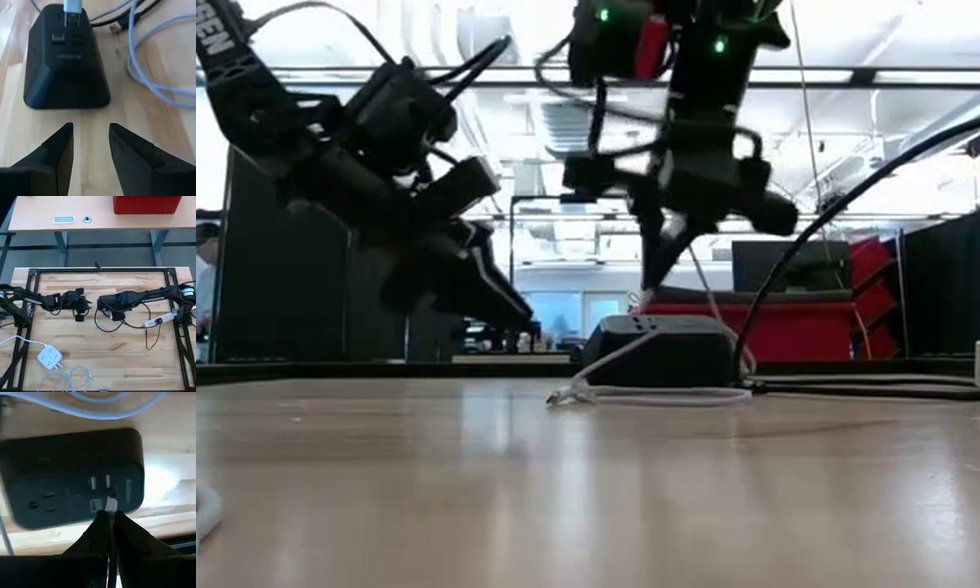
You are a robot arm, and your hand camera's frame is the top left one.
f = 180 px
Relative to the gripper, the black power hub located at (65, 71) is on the left.
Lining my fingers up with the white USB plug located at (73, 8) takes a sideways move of 1.2 centimetres to the left.
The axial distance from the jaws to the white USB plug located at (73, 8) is 7.8 centimetres.
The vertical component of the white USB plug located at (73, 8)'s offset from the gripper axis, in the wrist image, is 7.8 centimetres up.
